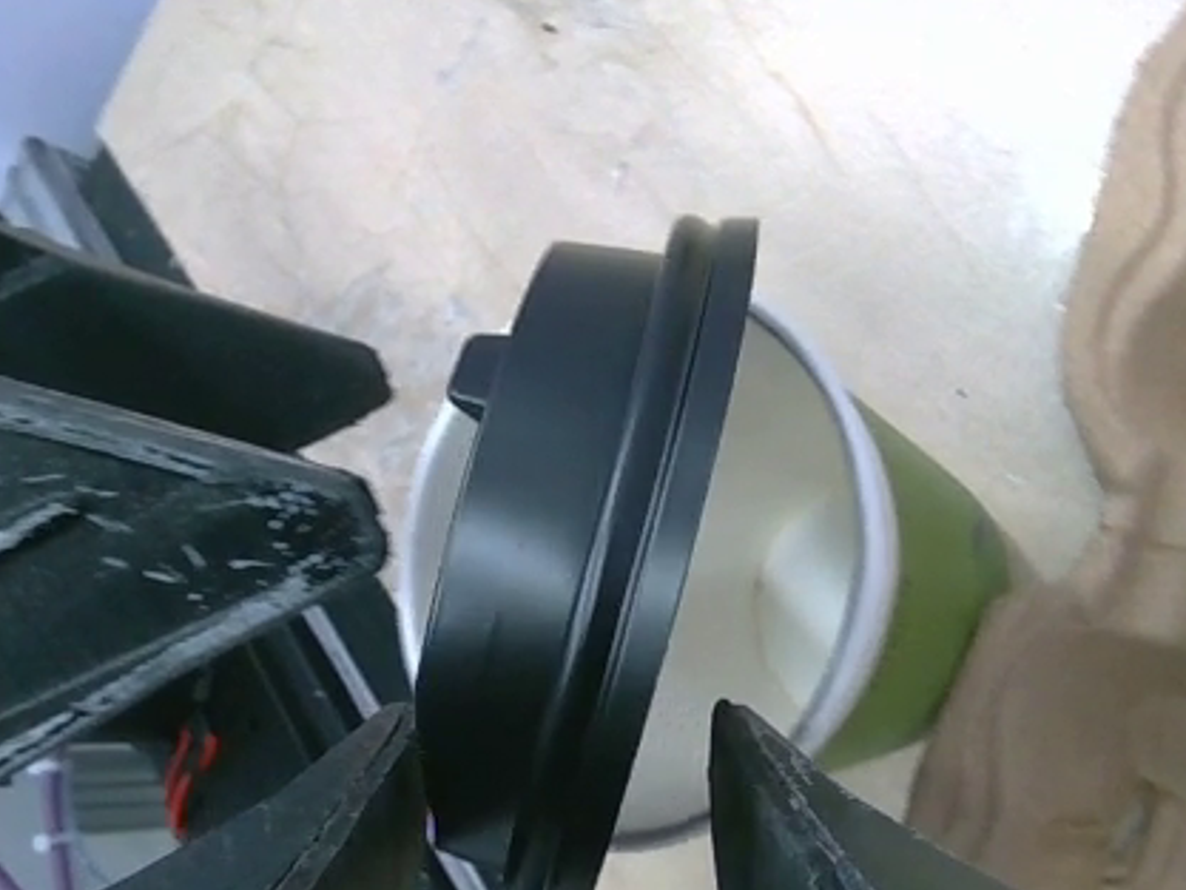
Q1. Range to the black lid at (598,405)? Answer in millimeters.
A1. around 125 mm

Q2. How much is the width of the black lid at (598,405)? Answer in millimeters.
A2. around 27 mm

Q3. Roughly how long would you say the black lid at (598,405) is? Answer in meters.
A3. around 0.077 m

